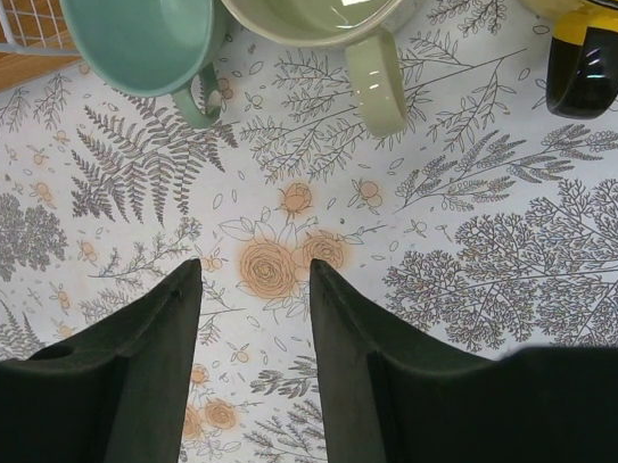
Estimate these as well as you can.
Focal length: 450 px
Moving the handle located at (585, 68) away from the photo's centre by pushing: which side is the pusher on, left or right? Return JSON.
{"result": "left"}
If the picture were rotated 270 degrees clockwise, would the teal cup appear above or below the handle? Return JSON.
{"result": "below"}
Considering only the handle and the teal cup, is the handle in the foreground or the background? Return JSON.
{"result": "the foreground"}
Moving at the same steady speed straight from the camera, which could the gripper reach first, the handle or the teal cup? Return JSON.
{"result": "the handle"}
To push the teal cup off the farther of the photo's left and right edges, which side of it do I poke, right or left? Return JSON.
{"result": "left"}
